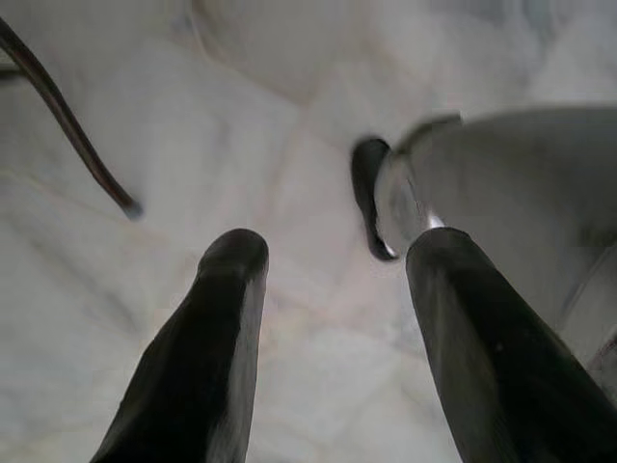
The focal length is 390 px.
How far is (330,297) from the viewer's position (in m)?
0.597

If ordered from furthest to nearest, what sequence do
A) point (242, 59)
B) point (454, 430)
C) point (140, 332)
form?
point (140, 332)
point (242, 59)
point (454, 430)

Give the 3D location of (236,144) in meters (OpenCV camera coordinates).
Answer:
(-0.104, -0.129, 0.549)

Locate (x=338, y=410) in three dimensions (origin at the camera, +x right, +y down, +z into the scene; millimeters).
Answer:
(48, 287, 635)

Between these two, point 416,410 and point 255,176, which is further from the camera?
point 416,410

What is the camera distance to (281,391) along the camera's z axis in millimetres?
631

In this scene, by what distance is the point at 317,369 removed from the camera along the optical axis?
623 mm

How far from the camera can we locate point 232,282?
75mm

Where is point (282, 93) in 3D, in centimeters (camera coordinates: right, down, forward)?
(-3.7, -19.8, 53.7)

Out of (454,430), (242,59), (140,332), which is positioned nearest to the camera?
(454,430)

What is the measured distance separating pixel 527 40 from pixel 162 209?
568mm

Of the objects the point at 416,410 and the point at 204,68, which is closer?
the point at 204,68

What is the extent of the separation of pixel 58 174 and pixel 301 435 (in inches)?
21.78

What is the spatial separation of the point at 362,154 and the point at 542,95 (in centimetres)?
27.2

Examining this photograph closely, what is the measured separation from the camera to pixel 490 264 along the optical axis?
0.263ft

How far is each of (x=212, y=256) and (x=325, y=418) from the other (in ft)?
2.059

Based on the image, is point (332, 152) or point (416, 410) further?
point (416, 410)

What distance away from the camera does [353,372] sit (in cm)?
62.4

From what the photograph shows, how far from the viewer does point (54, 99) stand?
0.403 metres

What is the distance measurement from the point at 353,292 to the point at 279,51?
363 mm

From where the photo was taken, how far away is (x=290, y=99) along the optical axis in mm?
539

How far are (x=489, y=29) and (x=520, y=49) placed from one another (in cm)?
5.2

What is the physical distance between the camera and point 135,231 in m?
0.570
